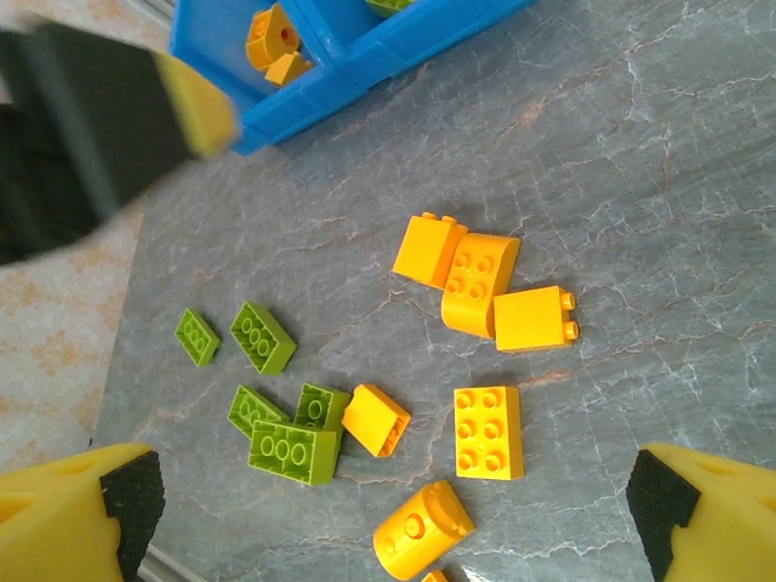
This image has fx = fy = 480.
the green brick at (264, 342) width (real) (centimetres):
3.8
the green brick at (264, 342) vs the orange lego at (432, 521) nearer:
orange lego
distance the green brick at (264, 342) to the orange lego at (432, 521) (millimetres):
202
